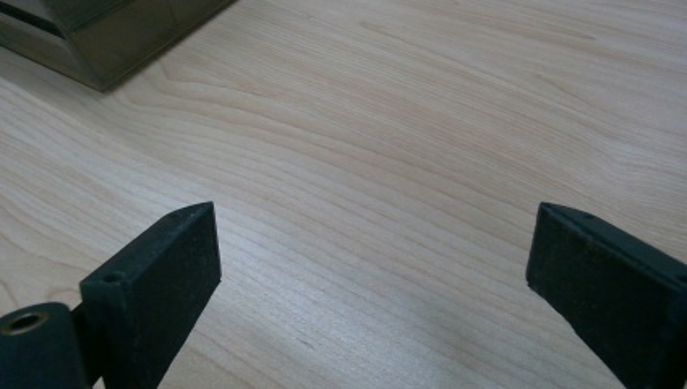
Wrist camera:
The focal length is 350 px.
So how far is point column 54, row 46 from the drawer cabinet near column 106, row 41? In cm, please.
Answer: About 2.7 centimetres
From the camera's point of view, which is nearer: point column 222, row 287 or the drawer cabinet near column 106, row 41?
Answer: Point column 222, row 287
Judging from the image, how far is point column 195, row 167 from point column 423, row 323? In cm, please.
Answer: About 12.3 centimetres
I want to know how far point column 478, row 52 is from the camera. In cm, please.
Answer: About 21.8 centimetres
